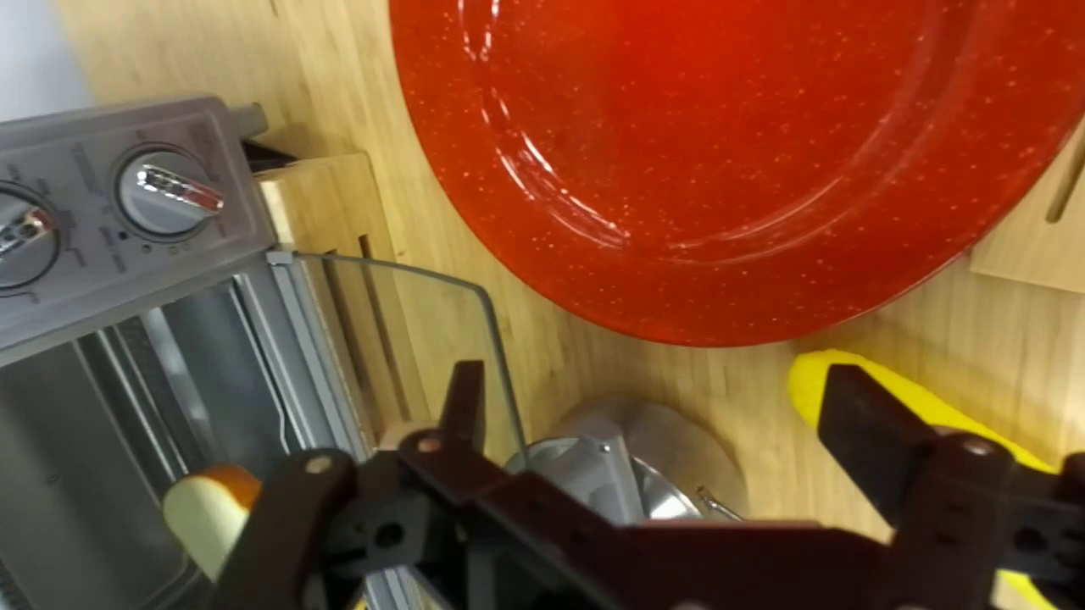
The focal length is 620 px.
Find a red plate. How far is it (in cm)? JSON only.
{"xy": [721, 162], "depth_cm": 25.7}
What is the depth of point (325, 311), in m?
0.338
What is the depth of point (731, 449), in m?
0.314
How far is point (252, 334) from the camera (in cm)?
33.5
